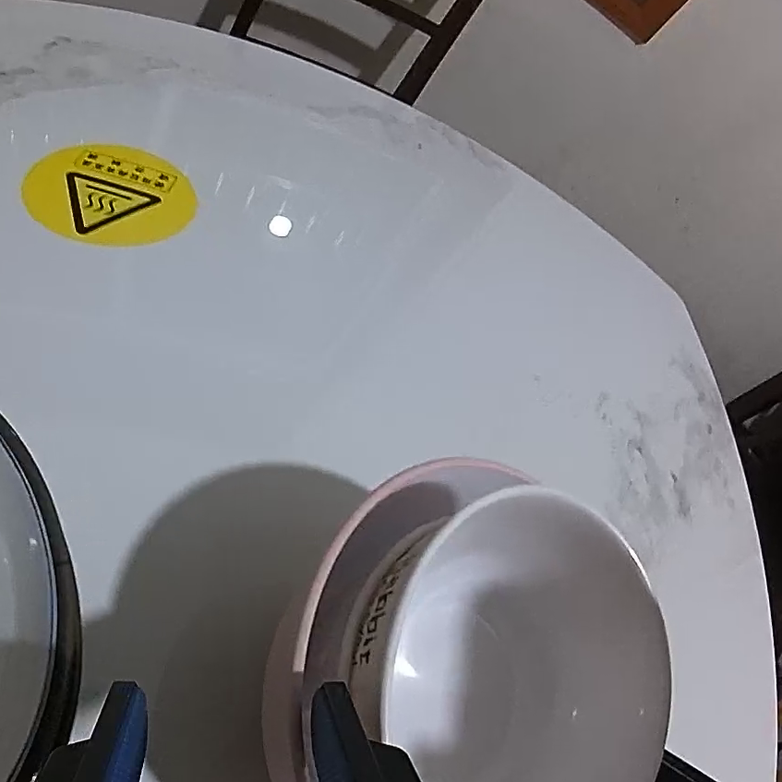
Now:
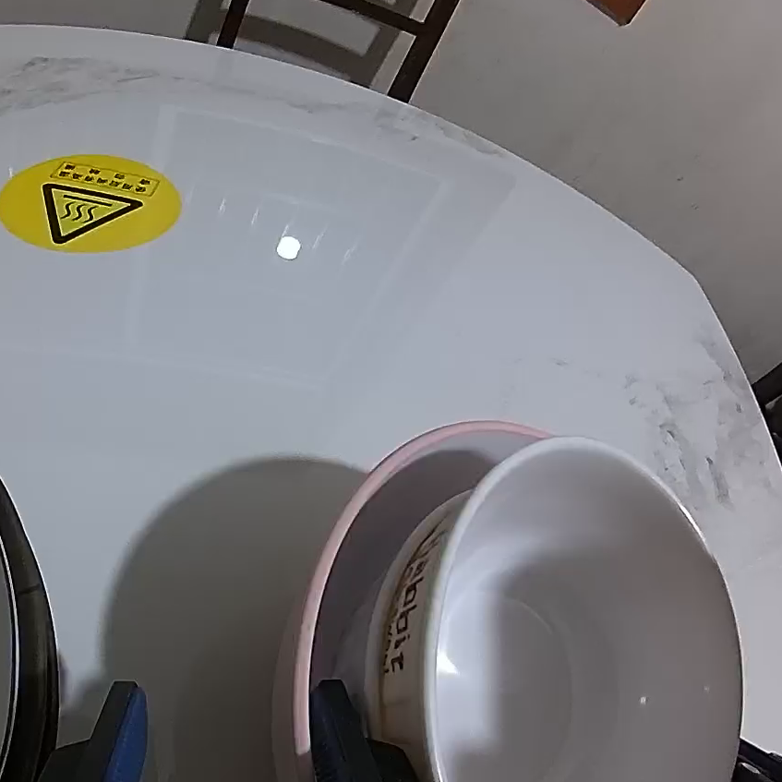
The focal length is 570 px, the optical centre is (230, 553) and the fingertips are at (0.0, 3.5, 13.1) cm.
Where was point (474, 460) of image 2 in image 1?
[450, 492]
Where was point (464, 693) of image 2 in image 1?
[423, 691]
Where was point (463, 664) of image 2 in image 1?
[423, 666]
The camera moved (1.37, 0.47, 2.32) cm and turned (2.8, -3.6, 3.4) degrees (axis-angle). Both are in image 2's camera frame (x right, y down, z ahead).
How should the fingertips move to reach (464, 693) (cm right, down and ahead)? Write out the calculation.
In image 1: (423, 691)
Lens distortion: too large to triangulate
Depth by eye ≈ 15.6 cm
Right of the camera ≈ 7.0 cm
Down from the camera ≈ 4.2 cm
From the fingertips = (right, down, depth) - fingertips = (7.0, 4.2, 15.6) - (0.0, 3.5, 13.1) = (7.0, 0.7, 2.5) cm
If I closed now, would that point be between the fingertips? no
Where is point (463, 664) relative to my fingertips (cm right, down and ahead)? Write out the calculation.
In image 1: (423, 666)
Lens distortion: too large to triangulate
Depth by eye ≈ 15.6 cm
Right of the camera ≈ 6.9 cm
Down from the camera ≈ 3.3 cm
From the fingertips = (right, down, depth) - fingertips = (6.9, 3.3, 15.6) - (0.0, 3.5, 13.1) = (6.9, -0.2, 2.5) cm
If I closed now, would that point be between the fingertips? no
